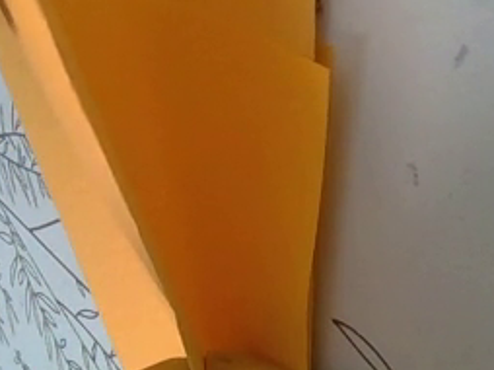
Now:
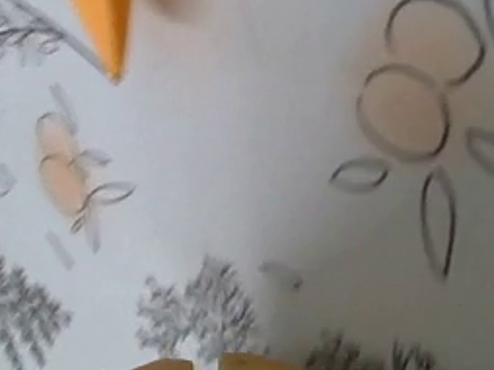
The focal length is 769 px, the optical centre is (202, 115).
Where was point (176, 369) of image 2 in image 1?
on the gripper
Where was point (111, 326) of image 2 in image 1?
out of view
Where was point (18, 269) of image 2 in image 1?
out of view
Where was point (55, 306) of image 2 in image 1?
out of view
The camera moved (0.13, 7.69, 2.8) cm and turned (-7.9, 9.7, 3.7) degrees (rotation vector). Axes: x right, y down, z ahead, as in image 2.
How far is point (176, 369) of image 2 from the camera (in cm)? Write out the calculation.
In image 1: it moves with the camera, so can't triangulate
Depth ≈ 8.6 cm
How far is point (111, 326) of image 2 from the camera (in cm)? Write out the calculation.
In image 1: out of view, so can't triangulate
Depth ≈ 12.2 cm
